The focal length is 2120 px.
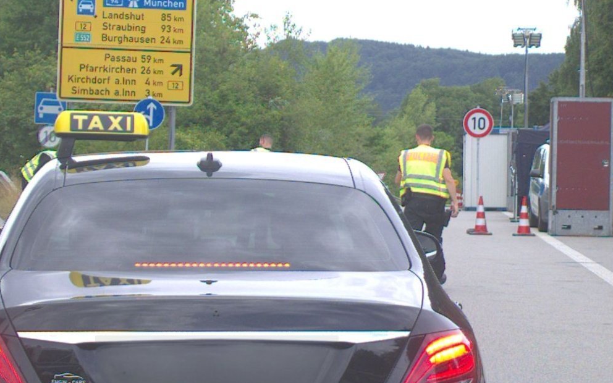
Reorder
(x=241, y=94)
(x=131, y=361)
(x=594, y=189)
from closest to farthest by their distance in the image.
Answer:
(x=131, y=361)
(x=594, y=189)
(x=241, y=94)

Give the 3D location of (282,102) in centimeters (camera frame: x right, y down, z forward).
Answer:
(-70, -253, 6100)

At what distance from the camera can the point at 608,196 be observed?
135ft

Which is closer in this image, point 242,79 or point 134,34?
point 134,34

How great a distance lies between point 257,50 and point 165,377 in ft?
192

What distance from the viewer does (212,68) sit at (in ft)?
171

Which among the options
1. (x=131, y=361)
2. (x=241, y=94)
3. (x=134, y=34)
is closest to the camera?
(x=131, y=361)

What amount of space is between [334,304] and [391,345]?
0.21 m

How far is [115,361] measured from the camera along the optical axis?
612cm

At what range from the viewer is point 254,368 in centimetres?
622

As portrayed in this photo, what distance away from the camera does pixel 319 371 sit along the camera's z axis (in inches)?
250

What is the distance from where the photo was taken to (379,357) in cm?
623

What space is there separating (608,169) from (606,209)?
2.55ft

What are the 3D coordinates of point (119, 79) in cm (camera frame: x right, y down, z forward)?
(-456, -270, 5183)

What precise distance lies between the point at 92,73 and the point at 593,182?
1536 cm

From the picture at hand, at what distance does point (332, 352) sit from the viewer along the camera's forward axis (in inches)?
241

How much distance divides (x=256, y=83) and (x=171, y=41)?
953 centimetres

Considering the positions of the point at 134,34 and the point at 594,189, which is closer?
the point at 594,189

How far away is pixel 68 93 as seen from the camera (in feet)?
185

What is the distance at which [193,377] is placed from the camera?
6227mm

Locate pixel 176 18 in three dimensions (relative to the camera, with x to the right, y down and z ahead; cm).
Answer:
(-318, -421, 5193)

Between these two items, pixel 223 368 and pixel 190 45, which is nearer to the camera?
pixel 223 368

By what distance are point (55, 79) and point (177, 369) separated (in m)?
56.3
